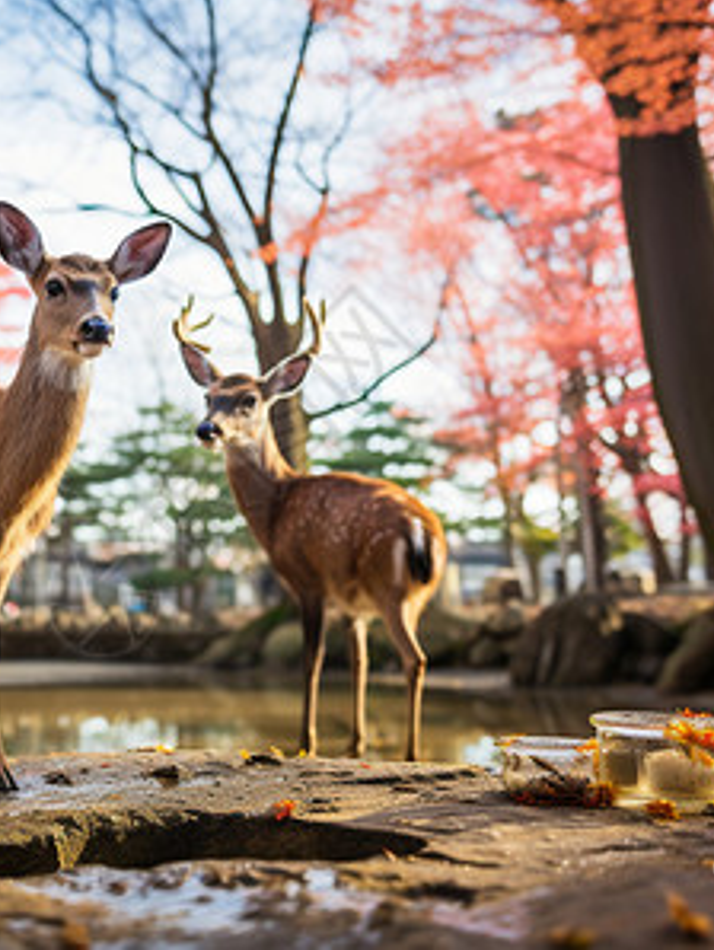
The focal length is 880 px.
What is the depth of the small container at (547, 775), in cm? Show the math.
Endpoints: (502, 781), (609, 784)
True size ≈ 30.5 cm
Size in the image = √((609 − 502)² + (784 − 781)²) = 107 px
Depth = focal length × true size / size in the image = 880 × 30.5 / 107 = 250.8 cm
